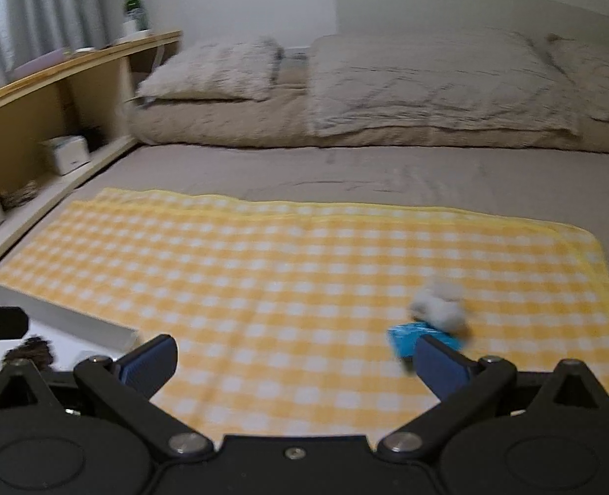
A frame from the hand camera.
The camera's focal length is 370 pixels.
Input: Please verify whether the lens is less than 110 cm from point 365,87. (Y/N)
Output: Y
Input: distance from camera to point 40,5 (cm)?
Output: 73.6
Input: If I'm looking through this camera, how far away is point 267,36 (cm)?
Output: 97.5
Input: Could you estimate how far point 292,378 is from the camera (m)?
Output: 0.336
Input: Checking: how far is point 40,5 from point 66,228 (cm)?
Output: 83.2
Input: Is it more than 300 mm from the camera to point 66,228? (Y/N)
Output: Y
